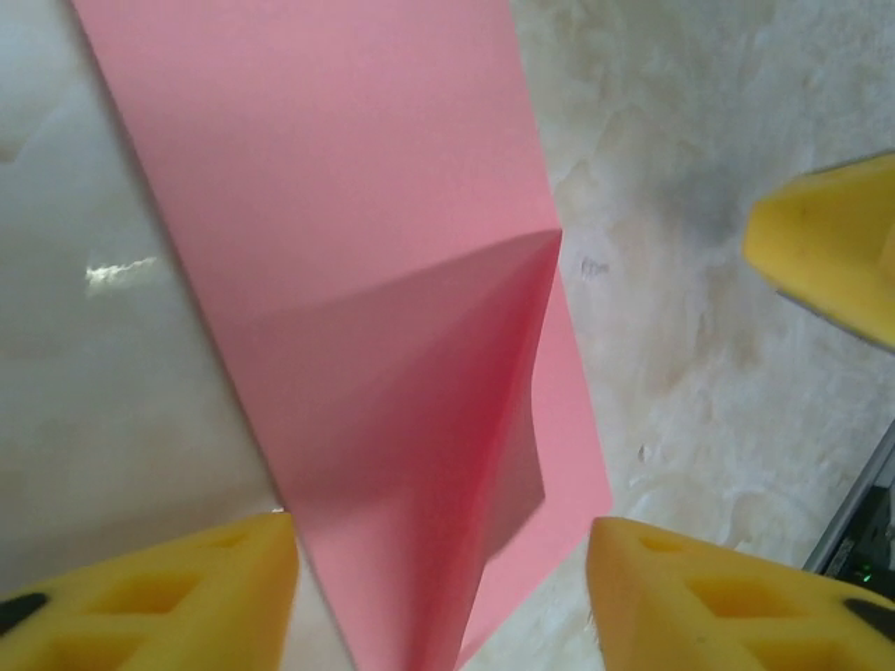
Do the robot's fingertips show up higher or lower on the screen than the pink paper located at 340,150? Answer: lower
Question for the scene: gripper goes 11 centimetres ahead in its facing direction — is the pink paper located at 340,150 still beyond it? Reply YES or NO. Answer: NO
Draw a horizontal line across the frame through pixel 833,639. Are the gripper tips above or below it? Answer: above
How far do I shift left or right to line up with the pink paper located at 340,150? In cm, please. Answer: left: 2.1 centimetres
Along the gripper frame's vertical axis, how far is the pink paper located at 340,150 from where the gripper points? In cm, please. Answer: up: 5.8 centimetres
